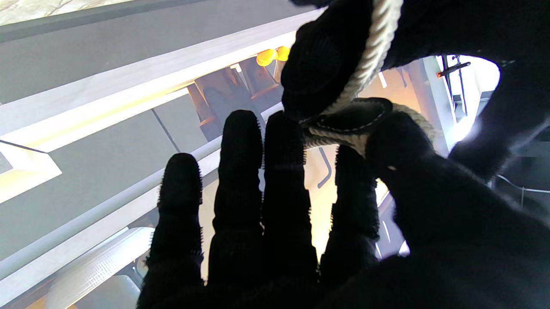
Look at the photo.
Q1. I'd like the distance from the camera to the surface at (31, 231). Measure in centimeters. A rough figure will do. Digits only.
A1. 27

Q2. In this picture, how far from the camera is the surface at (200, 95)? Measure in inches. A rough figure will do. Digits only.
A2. 16

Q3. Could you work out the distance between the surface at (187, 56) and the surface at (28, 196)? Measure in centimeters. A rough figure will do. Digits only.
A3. 29

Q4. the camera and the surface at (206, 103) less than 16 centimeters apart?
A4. no

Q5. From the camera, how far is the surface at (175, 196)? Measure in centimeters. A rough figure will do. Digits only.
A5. 11

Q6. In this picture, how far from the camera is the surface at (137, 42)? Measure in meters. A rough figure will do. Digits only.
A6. 0.35

